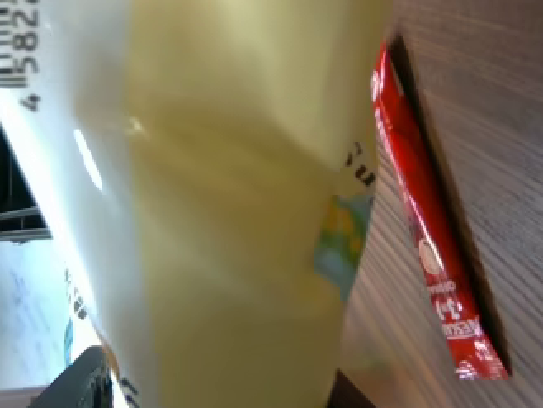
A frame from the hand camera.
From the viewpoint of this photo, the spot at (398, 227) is 28.9cm away.
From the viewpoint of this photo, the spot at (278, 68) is 7.0cm away.
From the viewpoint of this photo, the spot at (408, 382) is 31.3cm away.
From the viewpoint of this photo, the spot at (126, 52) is 6.5cm away.
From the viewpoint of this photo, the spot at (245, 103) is 7.1cm away.
